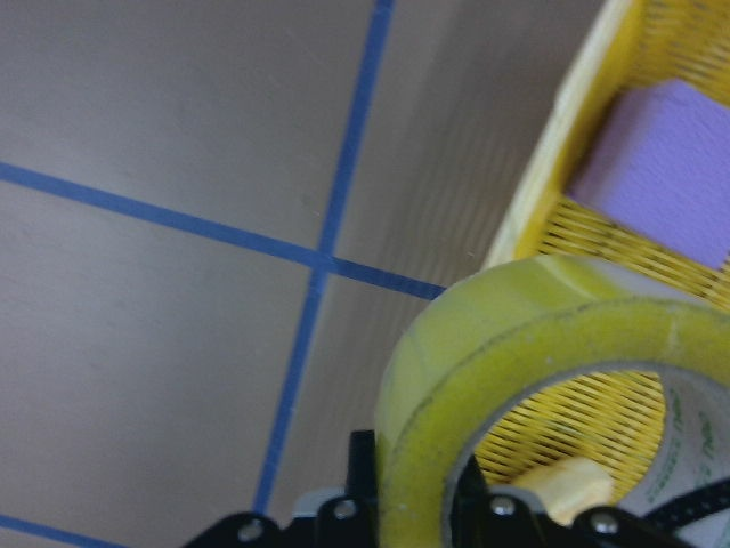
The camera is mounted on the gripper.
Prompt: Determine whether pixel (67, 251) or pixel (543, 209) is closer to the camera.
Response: pixel (543, 209)

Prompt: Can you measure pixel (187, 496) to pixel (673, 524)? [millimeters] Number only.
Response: 303

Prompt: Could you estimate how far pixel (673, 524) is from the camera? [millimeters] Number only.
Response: 146

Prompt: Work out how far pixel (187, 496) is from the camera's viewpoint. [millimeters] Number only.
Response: 354

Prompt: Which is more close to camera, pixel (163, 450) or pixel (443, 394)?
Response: pixel (443, 394)

